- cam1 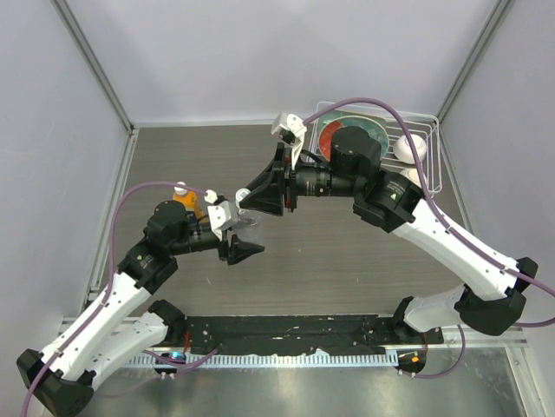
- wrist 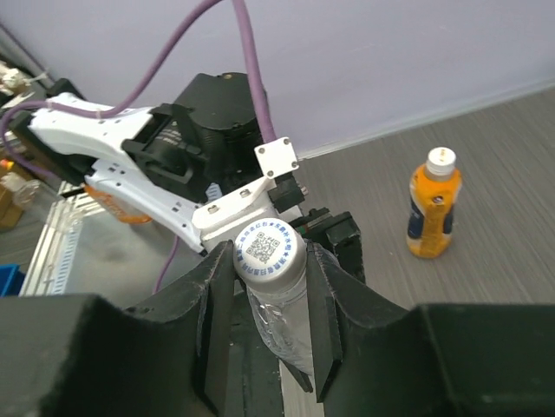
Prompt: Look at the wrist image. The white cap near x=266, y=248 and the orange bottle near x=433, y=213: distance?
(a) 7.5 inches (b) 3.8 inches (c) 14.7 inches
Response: (c)

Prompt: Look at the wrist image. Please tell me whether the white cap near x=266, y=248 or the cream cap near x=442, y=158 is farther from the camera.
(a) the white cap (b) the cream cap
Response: (b)

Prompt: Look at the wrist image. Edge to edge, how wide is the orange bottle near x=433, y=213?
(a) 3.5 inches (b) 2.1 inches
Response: (b)

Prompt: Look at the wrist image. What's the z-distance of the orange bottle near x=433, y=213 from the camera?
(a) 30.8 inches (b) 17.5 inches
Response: (b)

